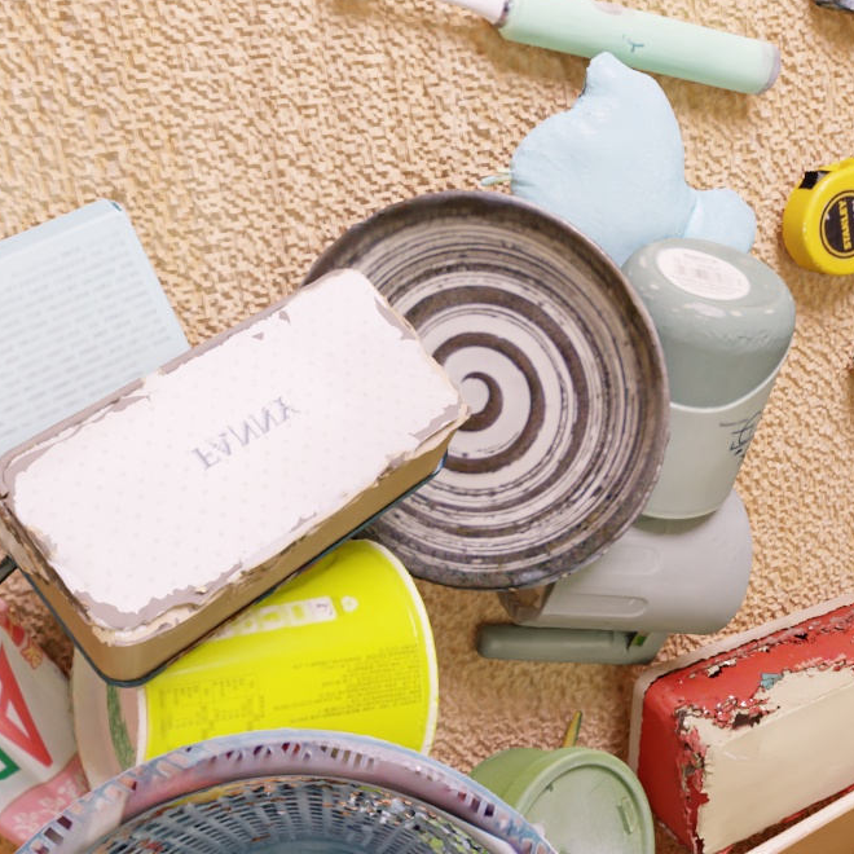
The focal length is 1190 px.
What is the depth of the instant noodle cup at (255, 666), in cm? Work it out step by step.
Opposite edges: (71, 680), (434, 640)
Actual span ≈ 15.2 cm
Span in the image = √((434 - 71)² + (680 - 640)²) = 365 px
Depth = focal length · actual span / span in the image = 1190 · 15.2 / 365 = 49.6 cm
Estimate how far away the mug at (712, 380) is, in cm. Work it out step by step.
Opposite edges: (694, 238), (715, 511)
Actual span ≈ 12.7 cm
Span in the image = √((715 - 694)² + (511 - 238)²) = 274 px
Depth = focal length · actual span / span in the image = 1190 · 12.7 / 274 = 55.2 cm
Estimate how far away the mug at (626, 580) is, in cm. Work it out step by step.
Opposite edges: (481, 655), (751, 535)
Actual span ≈ 14.8 cm
Span in the image = √((751 - 481)² + (655 - 535)²) = 295 px
Depth = focal length · actual span / span in the image = 1190 · 14.8 / 295 = 59.7 cm
